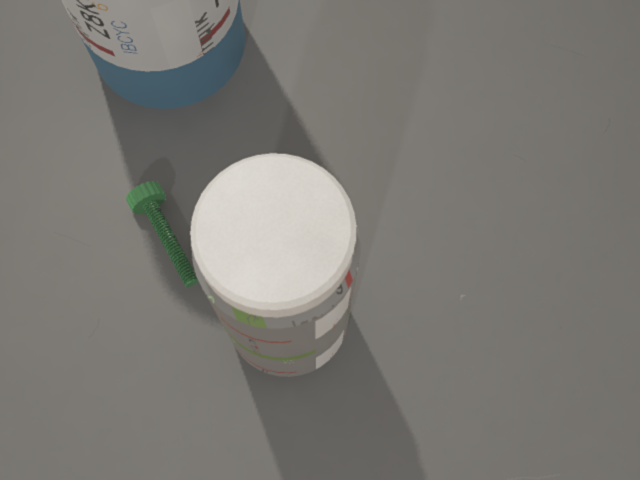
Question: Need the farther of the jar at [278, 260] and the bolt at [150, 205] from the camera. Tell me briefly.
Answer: The bolt, by depth.

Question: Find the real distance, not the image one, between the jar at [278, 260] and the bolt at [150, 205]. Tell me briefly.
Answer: Roughly 16.2 centimeters.

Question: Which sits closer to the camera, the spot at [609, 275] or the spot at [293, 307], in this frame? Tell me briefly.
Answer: The spot at [293, 307] is closer.

